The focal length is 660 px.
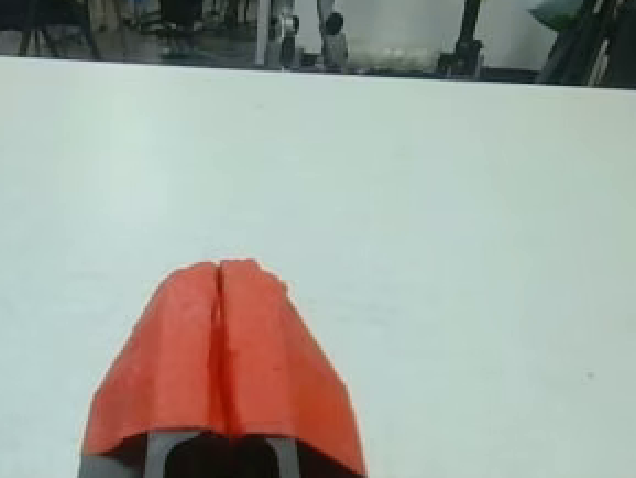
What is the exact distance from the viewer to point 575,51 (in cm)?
233.8

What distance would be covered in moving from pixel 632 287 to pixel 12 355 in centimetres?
27.4

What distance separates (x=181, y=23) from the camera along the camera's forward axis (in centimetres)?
362.3

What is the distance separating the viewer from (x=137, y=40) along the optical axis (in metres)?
3.59

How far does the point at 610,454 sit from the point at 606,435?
0.01 meters

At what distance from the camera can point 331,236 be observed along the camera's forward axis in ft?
1.16

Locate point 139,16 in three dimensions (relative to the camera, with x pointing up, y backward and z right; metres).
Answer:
(1.193, -3.658, -0.969)

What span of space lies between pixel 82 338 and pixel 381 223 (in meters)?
0.18

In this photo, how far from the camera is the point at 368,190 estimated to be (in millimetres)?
419

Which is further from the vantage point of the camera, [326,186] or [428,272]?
[326,186]

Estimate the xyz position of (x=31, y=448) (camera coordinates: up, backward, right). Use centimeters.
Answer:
(-6.5, -18.9, -8.9)

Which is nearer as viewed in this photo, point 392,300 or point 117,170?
point 392,300

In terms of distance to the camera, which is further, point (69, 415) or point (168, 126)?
point (168, 126)

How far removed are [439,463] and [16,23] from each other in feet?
8.79

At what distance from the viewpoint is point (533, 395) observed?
0.24 m

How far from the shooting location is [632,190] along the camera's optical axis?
0.44 m

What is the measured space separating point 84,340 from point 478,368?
151mm

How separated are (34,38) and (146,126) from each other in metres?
2.30

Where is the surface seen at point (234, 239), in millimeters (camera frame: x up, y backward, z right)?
(0, -342, -43)

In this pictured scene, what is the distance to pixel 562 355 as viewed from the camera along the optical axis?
0.27 m

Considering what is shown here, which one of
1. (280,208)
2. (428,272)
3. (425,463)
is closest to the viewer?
(425,463)

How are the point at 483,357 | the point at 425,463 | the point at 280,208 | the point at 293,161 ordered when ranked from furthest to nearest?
the point at 293,161 > the point at 280,208 > the point at 483,357 > the point at 425,463

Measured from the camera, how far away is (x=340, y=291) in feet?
0.98
